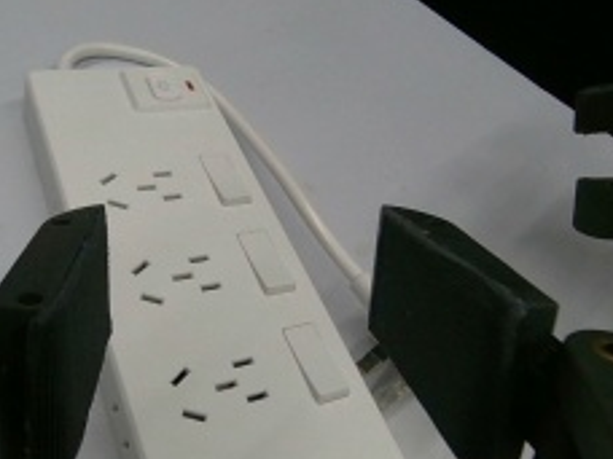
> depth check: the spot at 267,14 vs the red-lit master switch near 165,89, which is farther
The spot at 267,14.
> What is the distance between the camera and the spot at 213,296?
Roughly 0.21 m.
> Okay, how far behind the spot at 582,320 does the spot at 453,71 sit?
Roughly 0.12 m.
